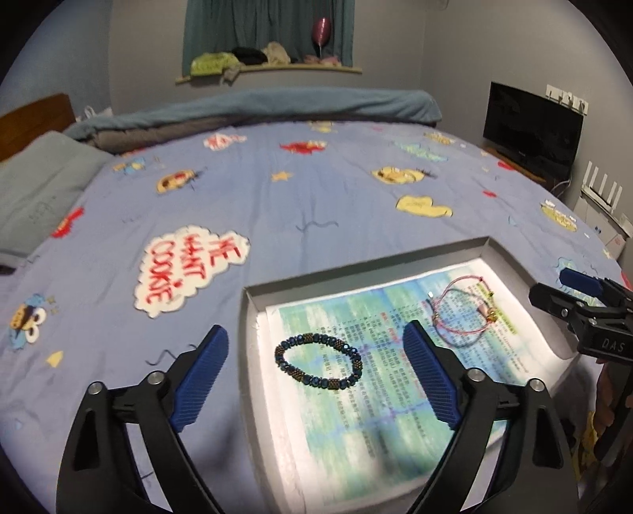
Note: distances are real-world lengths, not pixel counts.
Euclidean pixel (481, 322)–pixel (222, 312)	25.9 centimeters
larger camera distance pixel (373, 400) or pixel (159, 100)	pixel (159, 100)
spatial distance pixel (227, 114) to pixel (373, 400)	102.4 centimeters
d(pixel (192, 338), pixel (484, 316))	28.8 centimeters
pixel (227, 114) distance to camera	79.9 centimeters
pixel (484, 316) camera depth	20.4 centimeters
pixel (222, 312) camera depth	21.9 centimeters
